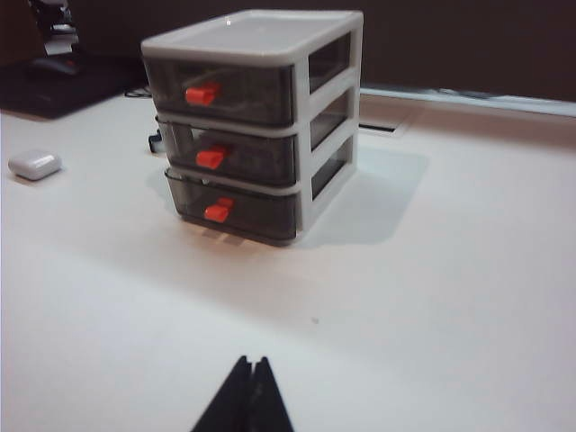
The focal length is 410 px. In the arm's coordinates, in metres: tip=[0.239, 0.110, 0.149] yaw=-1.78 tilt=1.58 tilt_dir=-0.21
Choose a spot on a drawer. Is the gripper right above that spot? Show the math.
Drawer: pixel (245, 213)
Where the gripper would land: below the image
Offset right in the image ≈ -0.040 m
Offset up in the image ≈ 0.235 m
Image right, in the arm's axes = (cos(yaw), sin(yaw)) = (cos(-1.78), sin(-1.78)) = (-0.208, -0.978)
Image up, in the arm's axes = (-sin(yaw), cos(yaw)) = (0.978, -0.208)
Move = offset right × image right + offset up × image up = -0.040 × (-0.208, -0.978) + 0.235 × (0.978, -0.208) = (0.238, -0.010) m
Target = tip + move = (0.239, 0.110) + (0.238, -0.010) = (0.477, 0.100) m
Distance to move = √(0.238² + (-0.010)²) = 0.238 m
Lined up (within 0.02 m)? 0.238 ≥ 0.02, so no
